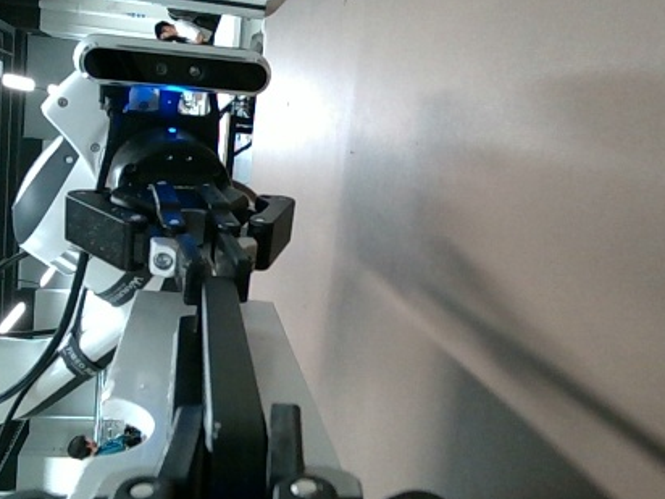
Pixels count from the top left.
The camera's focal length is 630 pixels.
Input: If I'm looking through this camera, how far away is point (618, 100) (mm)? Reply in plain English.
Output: The estimated depth of point (618, 100) from the camera is 241 mm.
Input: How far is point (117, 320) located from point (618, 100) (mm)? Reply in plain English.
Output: The distance separating point (117, 320) and point (618, 100) is roughly 375 mm.
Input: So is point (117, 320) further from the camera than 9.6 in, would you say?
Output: yes
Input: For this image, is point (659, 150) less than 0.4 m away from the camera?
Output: yes
